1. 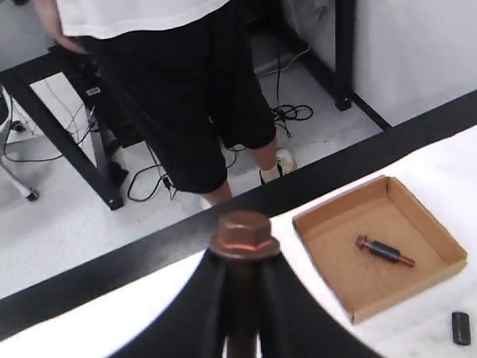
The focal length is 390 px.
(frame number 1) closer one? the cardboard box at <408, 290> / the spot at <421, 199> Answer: The cardboard box at <408, 290>
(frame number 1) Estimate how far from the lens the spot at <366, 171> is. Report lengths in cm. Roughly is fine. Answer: 62 centimeters
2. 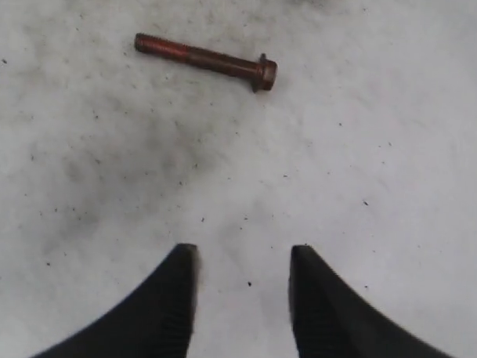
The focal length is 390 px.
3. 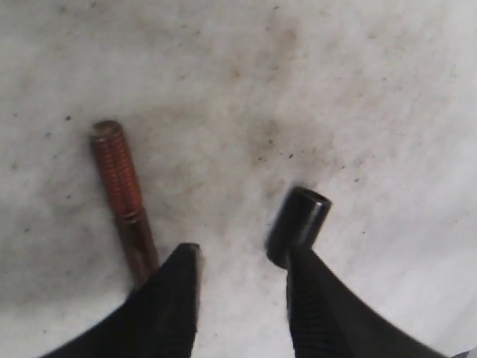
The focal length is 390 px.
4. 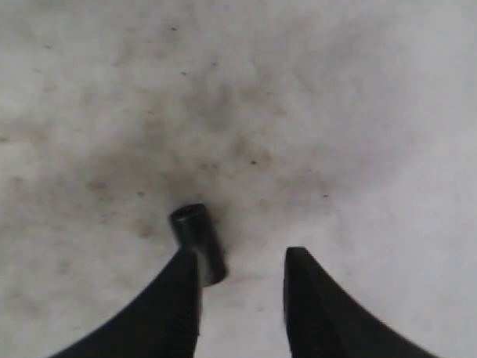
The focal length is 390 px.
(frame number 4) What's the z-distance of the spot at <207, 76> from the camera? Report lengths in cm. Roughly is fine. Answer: 18 centimeters
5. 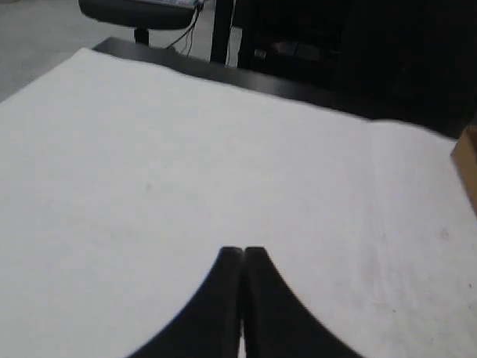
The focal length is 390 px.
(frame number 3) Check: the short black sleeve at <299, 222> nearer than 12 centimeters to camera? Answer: Nope
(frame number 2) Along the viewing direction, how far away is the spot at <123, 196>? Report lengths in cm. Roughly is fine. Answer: 19 centimeters
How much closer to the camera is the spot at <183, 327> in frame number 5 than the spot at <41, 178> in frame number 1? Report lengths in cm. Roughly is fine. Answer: 183 centimeters
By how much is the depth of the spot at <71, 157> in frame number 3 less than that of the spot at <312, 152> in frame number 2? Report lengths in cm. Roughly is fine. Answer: 11 centimeters
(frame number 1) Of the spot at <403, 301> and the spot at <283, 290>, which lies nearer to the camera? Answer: The spot at <283, 290>
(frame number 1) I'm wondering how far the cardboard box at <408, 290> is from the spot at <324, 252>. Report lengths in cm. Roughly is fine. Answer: 11 centimeters
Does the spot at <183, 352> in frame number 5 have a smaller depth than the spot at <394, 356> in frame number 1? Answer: Yep
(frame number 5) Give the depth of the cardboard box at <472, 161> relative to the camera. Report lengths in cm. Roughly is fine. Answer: 42 centimeters
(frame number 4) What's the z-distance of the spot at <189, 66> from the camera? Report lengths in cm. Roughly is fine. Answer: 17 centimeters
